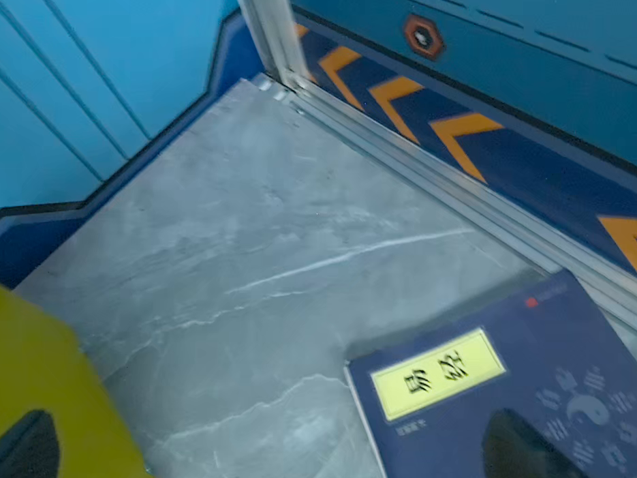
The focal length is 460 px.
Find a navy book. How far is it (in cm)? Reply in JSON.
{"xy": [535, 356], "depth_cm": 32.4}
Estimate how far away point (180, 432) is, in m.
0.38
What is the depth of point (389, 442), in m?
0.32
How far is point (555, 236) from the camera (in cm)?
42.0
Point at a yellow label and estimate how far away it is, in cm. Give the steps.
Location: (454, 367)
Opposite edges: (380, 398), (493, 350)
Size in the image = sqrt((493 - 380)**2 + (398 - 350)**2) = 123 px
Real size ~ 8.9 cm
Depth = focal length * real size / size in the image = 460 * 8.9 / 123 = 33.3 cm
